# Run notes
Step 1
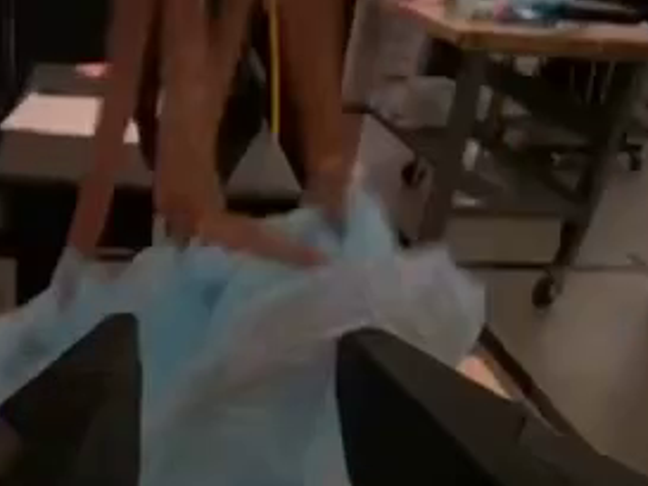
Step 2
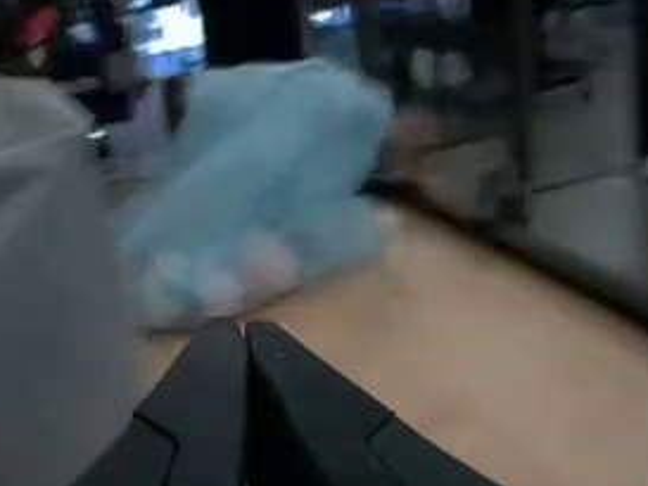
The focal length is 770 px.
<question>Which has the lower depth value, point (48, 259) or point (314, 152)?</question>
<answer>point (48, 259)</answer>
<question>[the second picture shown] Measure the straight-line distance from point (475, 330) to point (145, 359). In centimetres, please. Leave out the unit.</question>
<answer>25.3</answer>
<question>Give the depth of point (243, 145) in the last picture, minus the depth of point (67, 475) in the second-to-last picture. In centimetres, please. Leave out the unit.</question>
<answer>61.1</answer>
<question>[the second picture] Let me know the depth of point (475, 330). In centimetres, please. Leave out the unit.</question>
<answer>62.6</answer>
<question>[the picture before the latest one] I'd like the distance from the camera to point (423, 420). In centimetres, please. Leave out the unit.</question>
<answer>7.8</answer>
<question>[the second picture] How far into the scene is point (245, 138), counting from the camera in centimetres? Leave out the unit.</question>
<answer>67.9</answer>
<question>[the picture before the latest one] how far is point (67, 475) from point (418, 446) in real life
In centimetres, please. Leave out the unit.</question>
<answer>3.5</answer>
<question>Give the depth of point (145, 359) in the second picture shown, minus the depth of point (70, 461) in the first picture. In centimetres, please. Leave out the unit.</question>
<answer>52.8</answer>
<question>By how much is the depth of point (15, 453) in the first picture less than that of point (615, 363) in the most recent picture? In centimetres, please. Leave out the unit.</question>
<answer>51.2</answer>
